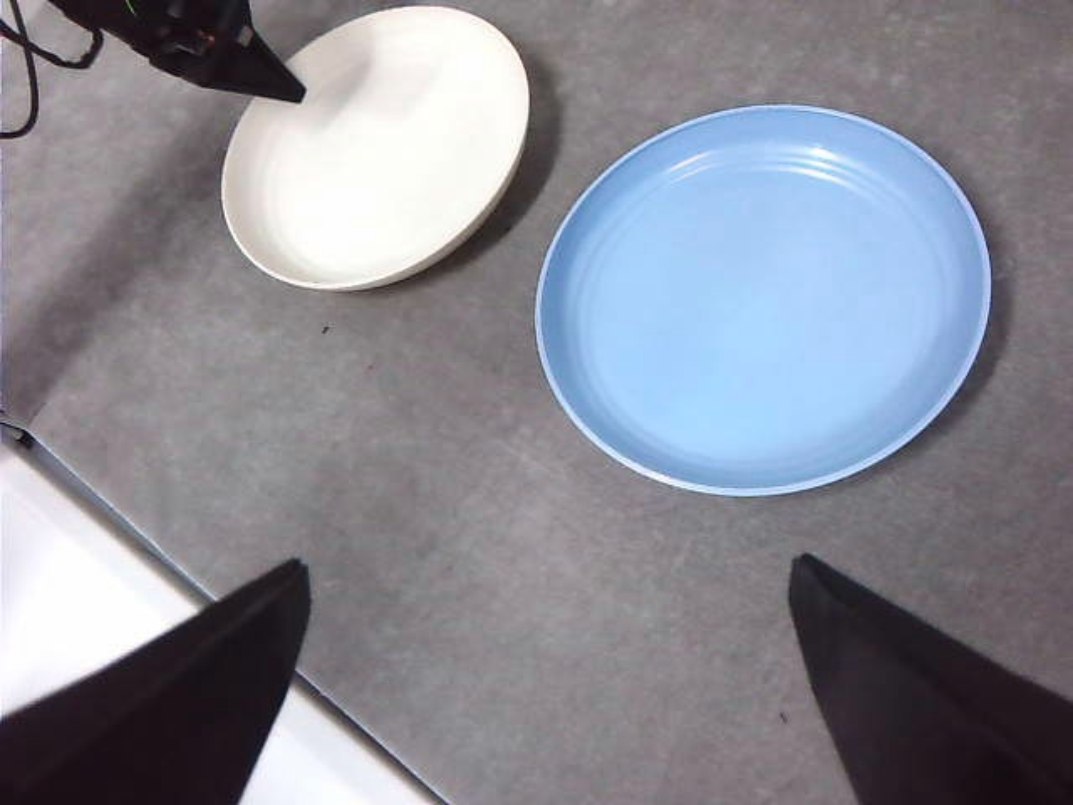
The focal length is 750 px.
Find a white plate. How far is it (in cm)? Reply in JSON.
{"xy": [356, 185], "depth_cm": 47.2}
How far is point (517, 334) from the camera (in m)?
0.402
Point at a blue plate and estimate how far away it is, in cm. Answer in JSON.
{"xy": [765, 292], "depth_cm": 36.6}
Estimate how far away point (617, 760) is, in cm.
31.3
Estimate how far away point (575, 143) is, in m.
0.437
